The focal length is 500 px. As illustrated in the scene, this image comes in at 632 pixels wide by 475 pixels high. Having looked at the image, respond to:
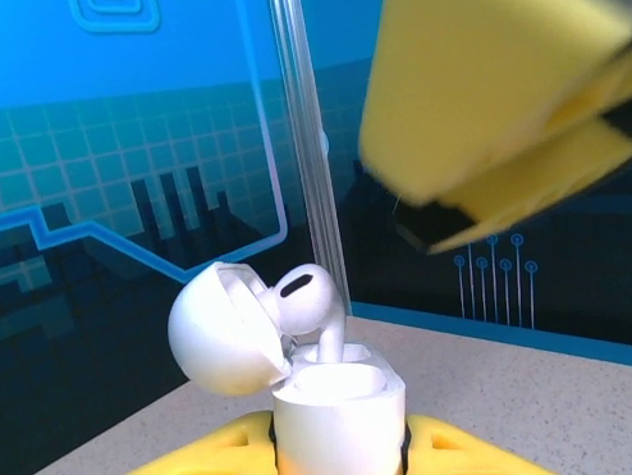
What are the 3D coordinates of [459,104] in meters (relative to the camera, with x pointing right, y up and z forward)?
(0.020, 0.019, 0.071)

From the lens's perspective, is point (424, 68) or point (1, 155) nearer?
point (424, 68)

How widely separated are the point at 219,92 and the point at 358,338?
1.396 ft

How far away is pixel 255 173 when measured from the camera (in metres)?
0.81

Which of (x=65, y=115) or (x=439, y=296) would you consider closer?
(x=65, y=115)

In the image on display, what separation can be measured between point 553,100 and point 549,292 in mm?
687

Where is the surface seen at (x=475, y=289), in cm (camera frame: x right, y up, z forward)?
(24.5, -8.1, 75.4)

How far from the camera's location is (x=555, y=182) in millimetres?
126

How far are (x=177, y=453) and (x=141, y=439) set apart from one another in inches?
23.78

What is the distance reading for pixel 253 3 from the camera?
796mm

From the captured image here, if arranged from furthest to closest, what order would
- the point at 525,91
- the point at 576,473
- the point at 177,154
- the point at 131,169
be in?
the point at 177,154
the point at 131,169
the point at 576,473
the point at 525,91

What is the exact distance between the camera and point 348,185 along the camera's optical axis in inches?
33.77

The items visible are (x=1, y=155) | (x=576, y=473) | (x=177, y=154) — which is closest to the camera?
(x=576, y=473)

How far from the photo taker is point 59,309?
60.0cm

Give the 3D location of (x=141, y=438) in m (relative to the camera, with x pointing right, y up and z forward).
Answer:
(-0.214, -0.247, 0.605)

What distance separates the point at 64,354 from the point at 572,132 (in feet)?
2.05

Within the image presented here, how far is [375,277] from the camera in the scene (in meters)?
0.88

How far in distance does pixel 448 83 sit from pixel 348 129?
769mm

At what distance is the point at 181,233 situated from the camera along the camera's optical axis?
71.8 cm

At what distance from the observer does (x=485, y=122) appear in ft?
0.23

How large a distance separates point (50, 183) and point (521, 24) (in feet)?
2.06

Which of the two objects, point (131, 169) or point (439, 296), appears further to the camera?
point (439, 296)

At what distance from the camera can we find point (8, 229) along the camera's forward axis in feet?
1.84
